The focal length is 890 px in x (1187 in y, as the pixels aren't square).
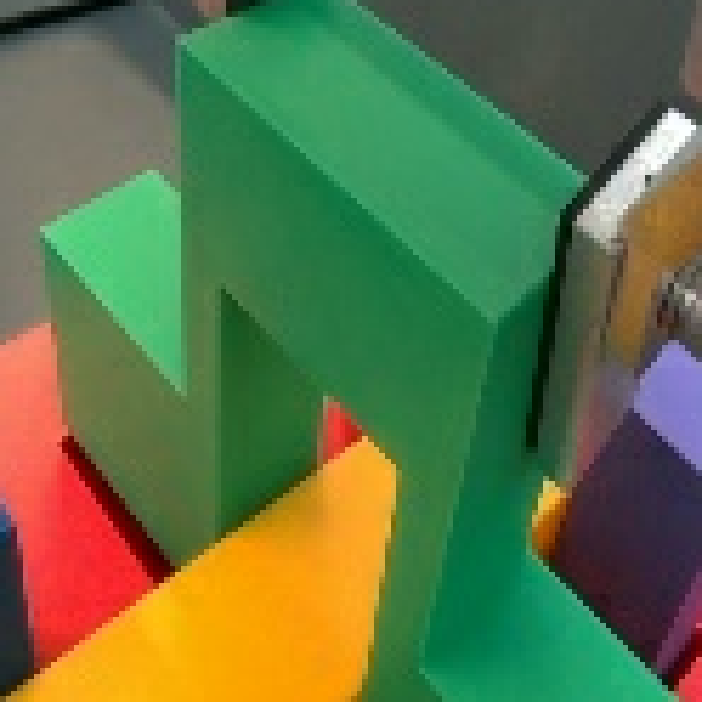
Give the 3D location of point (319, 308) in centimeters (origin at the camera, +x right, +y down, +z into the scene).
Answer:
(-0.4, -0.4, 12.5)

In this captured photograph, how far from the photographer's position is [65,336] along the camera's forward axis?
0.197 m

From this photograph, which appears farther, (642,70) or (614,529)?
(642,70)

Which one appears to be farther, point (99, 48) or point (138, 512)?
point (99, 48)

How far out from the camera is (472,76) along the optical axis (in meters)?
0.370

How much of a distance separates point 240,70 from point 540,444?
5.7 centimetres

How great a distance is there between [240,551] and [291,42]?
2.90 inches

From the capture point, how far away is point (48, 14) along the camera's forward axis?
18.24 inches

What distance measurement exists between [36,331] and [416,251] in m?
0.162

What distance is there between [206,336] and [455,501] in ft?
0.181

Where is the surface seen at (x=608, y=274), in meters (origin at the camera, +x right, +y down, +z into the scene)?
(0.029, -0.006, 0.101)

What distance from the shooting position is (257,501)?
179mm

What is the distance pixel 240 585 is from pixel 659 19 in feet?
0.747

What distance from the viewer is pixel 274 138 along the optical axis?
0.397 ft

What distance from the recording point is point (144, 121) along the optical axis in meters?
0.417

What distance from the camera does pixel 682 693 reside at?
7.98 inches

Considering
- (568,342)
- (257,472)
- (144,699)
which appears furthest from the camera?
(257,472)

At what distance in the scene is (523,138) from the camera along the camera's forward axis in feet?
0.412

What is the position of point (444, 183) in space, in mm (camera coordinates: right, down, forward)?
(12, -16, 117)

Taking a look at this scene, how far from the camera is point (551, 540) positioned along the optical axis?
0.656ft

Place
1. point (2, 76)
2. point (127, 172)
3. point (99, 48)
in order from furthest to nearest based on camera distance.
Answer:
point (99, 48) > point (2, 76) > point (127, 172)

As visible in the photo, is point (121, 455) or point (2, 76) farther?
point (2, 76)

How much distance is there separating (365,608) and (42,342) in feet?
0.388
